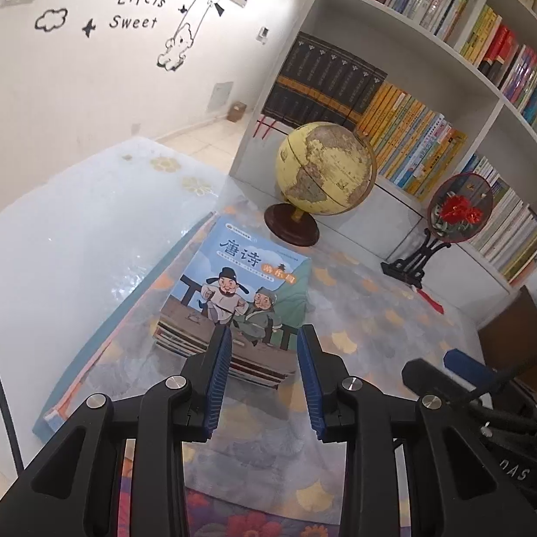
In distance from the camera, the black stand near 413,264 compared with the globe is farther.
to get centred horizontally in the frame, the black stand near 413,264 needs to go left.
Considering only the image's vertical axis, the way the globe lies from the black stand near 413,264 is up.
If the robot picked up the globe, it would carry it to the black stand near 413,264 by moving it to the right in the frame.
